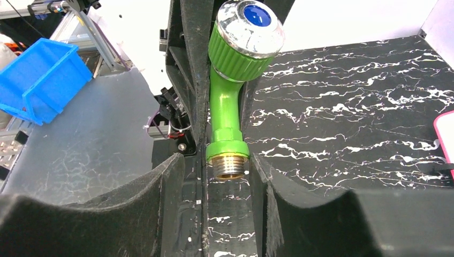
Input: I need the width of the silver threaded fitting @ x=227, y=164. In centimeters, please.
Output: Approx. 1.9 cm
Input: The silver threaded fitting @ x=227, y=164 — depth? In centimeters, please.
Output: Approx. 13.9 cm
